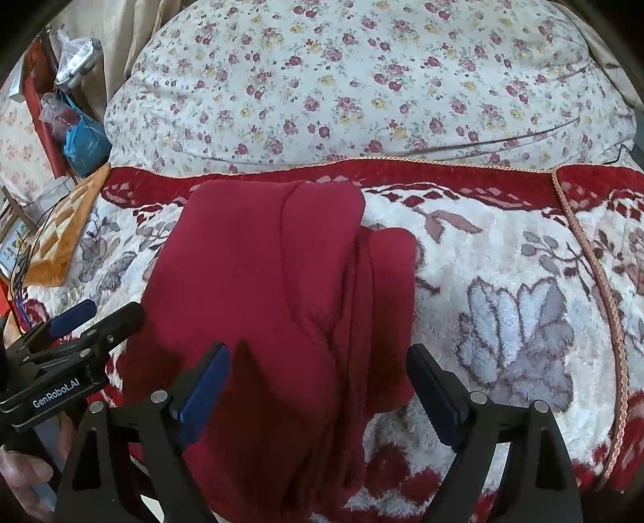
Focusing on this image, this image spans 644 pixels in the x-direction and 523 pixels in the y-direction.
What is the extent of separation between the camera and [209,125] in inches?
17.03

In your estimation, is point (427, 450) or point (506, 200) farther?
point (506, 200)

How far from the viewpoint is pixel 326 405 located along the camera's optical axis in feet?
0.358

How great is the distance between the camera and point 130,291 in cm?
26.1

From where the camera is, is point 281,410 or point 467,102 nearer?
point 281,410

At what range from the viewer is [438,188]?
293mm

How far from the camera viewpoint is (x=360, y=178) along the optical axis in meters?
0.364

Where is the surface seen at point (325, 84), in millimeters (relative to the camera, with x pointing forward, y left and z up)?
(345, -14, 346)

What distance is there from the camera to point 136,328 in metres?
0.133

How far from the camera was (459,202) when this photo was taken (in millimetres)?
268

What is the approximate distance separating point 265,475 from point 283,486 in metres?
0.010

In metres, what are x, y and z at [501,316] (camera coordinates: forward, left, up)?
(0.159, -0.148, -0.032)

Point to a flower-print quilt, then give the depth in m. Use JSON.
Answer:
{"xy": [362, 79], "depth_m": 0.327}

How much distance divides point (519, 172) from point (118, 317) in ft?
1.837

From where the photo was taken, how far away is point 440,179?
329 millimetres

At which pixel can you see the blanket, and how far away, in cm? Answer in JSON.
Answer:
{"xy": [522, 241], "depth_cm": 20.6}

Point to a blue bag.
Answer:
(87, 144)

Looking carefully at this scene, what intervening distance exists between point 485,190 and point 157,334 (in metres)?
0.423

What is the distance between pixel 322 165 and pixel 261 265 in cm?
32.4

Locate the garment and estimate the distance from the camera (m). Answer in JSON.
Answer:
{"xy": [262, 290], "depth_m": 0.146}
